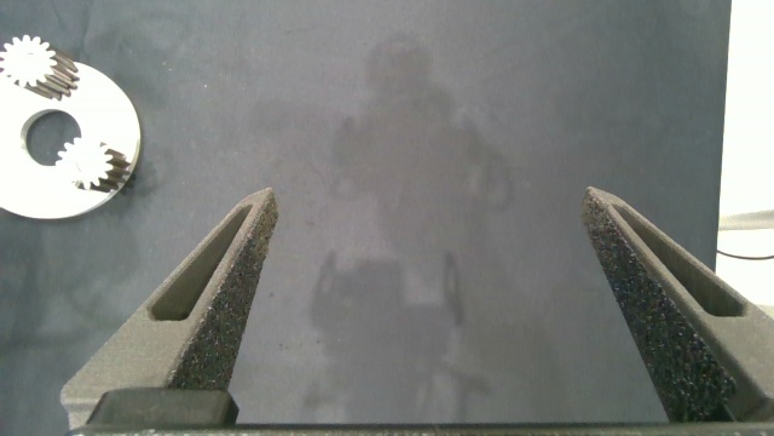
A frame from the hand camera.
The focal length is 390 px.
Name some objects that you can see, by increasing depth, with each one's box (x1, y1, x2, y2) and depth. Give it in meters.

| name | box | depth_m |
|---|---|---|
| white plastic gear | [0, 35, 57, 87] | 0.307 |
| white plastic gear | [56, 138, 114, 189] | 0.310 |
| white ring plate | [0, 63, 140, 219] | 0.338 |

